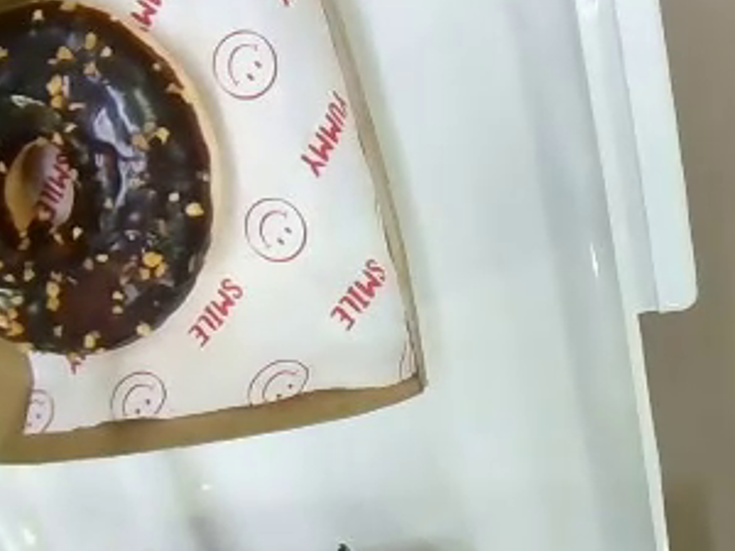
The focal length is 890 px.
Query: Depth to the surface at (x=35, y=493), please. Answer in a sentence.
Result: The distance between the camera and the surface at (x=35, y=493) comes out to 295 mm.
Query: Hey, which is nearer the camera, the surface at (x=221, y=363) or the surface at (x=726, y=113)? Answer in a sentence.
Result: Of the surface at (x=221, y=363) and the surface at (x=726, y=113), the camera is closer to the surface at (x=726, y=113).
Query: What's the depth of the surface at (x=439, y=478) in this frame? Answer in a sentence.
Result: The distance between the lens and the surface at (x=439, y=478) is 264 mm.
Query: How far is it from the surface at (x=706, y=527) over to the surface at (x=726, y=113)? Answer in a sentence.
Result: The surface at (x=706, y=527) and the surface at (x=726, y=113) sit about 132 mm from each other.
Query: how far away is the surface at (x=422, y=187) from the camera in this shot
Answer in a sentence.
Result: The camera sees the surface at (x=422, y=187) at a depth of 232 mm.
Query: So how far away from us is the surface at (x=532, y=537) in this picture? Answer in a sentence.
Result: Looking through the camera, the surface at (x=532, y=537) is about 267 mm away.
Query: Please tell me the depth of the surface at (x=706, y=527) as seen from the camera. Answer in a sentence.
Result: Seen from the camera, the surface at (x=706, y=527) lies at a depth of 259 mm.
